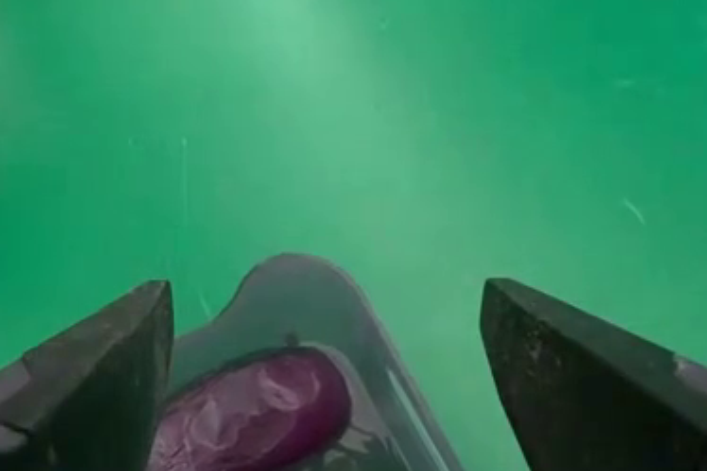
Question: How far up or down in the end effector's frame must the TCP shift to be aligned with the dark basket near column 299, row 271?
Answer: down: 32 millimetres

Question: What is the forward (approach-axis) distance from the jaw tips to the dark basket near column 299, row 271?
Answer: 75 millimetres

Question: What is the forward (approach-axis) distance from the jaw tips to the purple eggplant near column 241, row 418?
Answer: 87 millimetres

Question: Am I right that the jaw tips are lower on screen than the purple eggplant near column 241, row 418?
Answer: no

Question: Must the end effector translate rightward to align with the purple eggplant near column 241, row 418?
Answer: no

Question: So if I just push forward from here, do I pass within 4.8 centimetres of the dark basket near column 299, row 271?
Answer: yes

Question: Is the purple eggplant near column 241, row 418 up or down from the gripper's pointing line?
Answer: down

